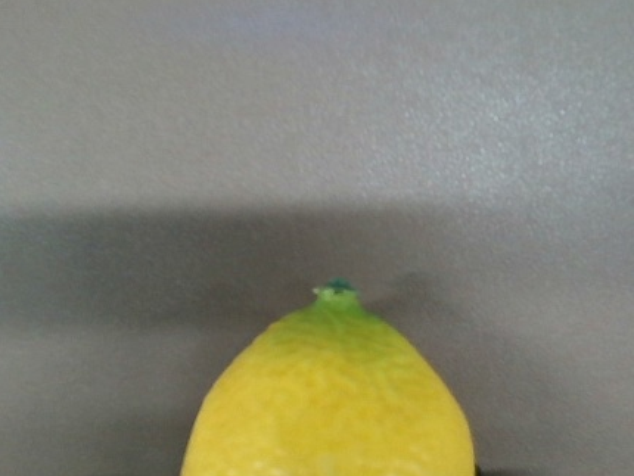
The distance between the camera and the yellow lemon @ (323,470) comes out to 3.6 inches.
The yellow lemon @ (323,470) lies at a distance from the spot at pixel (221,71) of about 3.8 inches.
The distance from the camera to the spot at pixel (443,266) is 5.5 inches.
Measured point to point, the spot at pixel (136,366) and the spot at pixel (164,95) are 2.7 inches apart.
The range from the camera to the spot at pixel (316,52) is 5.5 inches.
